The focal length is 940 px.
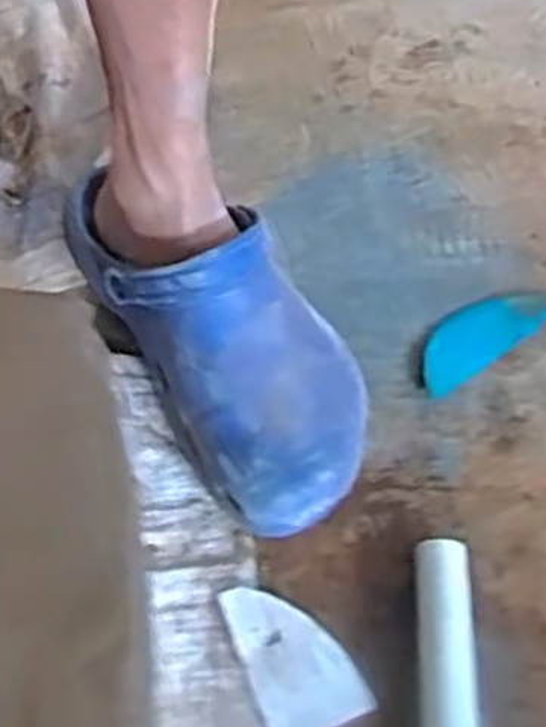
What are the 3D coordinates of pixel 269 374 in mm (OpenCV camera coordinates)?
(-2, 5, 535)

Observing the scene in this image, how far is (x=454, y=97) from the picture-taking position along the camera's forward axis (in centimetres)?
75.9

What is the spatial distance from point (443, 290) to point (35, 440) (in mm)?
339

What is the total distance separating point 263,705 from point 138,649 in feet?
0.449

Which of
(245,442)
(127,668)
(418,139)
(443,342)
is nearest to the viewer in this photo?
(127,668)

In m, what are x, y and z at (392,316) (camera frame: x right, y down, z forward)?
(0.080, -0.033, 0.636)

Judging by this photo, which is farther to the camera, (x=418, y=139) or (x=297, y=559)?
(x=418, y=139)

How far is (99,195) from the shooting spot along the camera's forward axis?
61.4 cm

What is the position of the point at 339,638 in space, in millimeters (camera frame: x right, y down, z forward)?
(34, 144, 516)

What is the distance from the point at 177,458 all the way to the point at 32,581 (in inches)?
7.46

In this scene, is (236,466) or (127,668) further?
(236,466)

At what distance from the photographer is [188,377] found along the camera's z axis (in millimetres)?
534

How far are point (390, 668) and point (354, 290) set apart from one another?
0.249 m

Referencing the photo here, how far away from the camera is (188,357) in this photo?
531 millimetres

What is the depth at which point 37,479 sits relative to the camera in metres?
0.404

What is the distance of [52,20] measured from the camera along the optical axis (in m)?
0.775

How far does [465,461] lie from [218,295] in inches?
7.26

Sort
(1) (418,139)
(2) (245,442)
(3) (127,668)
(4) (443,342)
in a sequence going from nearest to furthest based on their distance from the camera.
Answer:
(3) (127,668) → (2) (245,442) → (4) (443,342) → (1) (418,139)

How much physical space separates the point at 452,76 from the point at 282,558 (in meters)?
0.447

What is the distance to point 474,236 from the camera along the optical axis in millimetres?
683

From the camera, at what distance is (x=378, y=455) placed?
58.2 centimetres

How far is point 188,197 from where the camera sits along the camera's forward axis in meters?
0.531

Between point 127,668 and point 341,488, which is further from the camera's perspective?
point 341,488
